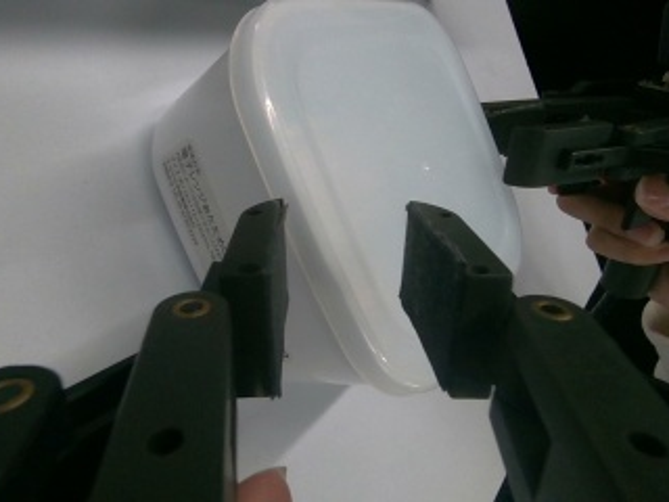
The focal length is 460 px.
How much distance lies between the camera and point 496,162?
195 millimetres

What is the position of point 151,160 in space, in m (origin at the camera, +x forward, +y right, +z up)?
(0.146, -0.060, 0.030)

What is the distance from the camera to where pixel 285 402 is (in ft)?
0.55

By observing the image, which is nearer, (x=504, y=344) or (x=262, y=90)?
(x=504, y=344)

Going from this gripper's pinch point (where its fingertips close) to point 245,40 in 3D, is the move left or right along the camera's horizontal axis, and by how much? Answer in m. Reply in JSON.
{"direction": "left", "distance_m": 0.022}

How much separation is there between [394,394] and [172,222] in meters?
0.09

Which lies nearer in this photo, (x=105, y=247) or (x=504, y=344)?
(x=504, y=344)

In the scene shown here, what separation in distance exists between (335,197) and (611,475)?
8.6 cm

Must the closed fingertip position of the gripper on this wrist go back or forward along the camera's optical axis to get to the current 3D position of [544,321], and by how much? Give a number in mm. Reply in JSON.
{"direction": "back", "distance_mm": 42}

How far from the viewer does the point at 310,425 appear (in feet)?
0.57

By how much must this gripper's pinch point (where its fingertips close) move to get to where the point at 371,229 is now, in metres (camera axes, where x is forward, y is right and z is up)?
(0.015, 0.010, 0.001)

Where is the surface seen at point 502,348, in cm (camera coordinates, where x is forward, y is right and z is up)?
(7.1, 2.6, -1.5)

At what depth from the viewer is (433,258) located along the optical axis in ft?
0.27

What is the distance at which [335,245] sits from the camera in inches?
4.36

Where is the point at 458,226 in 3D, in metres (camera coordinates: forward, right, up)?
(0.086, 0.023, 0.004)

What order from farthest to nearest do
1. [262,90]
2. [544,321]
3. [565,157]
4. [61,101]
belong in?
[565,157] → [61,101] → [262,90] → [544,321]

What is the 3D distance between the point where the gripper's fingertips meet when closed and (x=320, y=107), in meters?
0.04

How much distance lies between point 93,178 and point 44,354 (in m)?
0.05

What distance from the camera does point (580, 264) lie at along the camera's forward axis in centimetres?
49.6

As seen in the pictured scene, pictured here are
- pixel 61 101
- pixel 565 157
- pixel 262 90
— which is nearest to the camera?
pixel 262 90

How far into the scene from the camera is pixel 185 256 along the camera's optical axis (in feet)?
0.49

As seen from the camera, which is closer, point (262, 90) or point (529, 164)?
point (262, 90)

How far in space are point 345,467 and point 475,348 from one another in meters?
0.13

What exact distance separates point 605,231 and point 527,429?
0.20 meters

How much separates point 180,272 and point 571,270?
1.413 ft

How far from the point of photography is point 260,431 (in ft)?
0.51

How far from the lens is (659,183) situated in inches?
7.14
